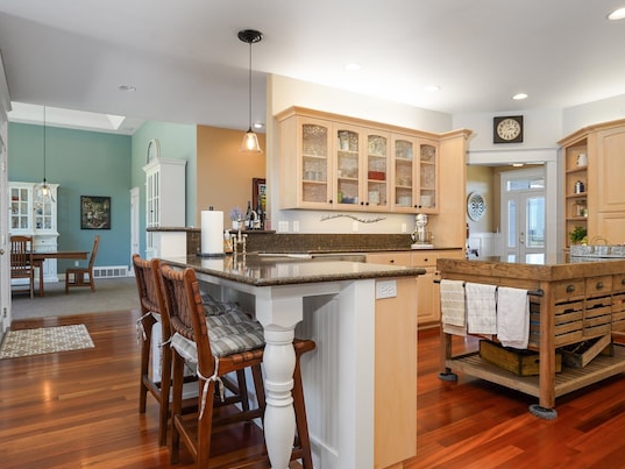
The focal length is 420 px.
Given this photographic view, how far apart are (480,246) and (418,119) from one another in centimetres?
446

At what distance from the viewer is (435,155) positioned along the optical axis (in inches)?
205

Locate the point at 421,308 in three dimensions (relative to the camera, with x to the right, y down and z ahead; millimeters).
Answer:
(1160, 794, 4541)

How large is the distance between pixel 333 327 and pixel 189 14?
2.51m

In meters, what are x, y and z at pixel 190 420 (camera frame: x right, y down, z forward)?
(-0.67, 1.02, 2.28)

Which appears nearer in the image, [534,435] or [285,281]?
[285,281]

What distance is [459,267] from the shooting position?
2844 mm

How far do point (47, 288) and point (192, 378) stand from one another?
22.3ft

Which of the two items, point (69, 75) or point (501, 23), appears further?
point (69, 75)

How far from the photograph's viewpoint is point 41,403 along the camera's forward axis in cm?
252

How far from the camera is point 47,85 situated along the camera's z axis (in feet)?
14.6

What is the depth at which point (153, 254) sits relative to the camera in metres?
3.07

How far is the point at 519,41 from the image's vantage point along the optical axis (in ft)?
11.6

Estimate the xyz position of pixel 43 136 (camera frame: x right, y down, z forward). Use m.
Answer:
(-5.80, -2.11, 8.87)

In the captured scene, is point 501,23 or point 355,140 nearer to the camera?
point 501,23

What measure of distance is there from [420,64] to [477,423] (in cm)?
308

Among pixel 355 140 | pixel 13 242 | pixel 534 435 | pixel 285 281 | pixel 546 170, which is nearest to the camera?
pixel 285 281

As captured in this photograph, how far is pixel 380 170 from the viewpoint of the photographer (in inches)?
186

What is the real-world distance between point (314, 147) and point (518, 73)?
6.98ft

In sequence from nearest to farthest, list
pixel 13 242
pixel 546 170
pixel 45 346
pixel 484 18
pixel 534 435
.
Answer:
pixel 534 435, pixel 484 18, pixel 45 346, pixel 546 170, pixel 13 242

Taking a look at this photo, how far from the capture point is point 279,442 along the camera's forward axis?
5.06 ft

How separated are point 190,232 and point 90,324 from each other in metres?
2.61

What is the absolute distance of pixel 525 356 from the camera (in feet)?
8.97
